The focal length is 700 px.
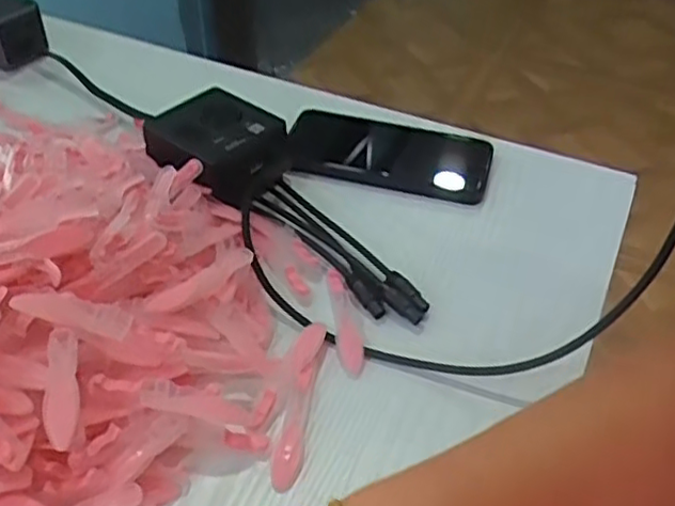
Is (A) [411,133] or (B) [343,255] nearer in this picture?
(B) [343,255]

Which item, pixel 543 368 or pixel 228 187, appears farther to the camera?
pixel 228 187

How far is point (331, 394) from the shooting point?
38.3cm

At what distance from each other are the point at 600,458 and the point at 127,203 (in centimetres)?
28.8

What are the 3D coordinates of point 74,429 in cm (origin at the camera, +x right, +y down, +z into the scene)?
(-11.8, 7.9, 31.5)

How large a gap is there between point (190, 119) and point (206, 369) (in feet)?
0.663

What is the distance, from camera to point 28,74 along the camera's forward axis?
24.52 inches

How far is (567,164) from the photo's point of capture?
0.578m

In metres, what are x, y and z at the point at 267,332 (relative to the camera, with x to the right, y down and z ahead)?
(-0.041, 0.046, 0.407)

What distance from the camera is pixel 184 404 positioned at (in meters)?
0.346

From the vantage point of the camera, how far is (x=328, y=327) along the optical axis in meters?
0.413

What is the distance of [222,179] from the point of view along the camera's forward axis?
1.553 feet

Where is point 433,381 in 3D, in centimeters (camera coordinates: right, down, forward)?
(5.4, 7.2, 39.5)

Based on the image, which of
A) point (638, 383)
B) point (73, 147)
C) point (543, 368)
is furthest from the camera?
point (73, 147)

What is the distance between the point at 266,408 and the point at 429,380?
93mm

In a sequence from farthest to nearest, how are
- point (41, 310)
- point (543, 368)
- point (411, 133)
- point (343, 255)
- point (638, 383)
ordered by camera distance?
point (411, 133), point (343, 255), point (543, 368), point (41, 310), point (638, 383)

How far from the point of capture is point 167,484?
0.337 meters

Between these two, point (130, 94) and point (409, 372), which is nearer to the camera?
point (409, 372)

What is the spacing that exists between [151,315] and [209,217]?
0.104 m

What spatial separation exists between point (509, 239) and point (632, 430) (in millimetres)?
204

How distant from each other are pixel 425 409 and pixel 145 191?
212 millimetres

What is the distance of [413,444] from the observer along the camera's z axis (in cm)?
37.0

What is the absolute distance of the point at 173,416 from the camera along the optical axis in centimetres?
34.3
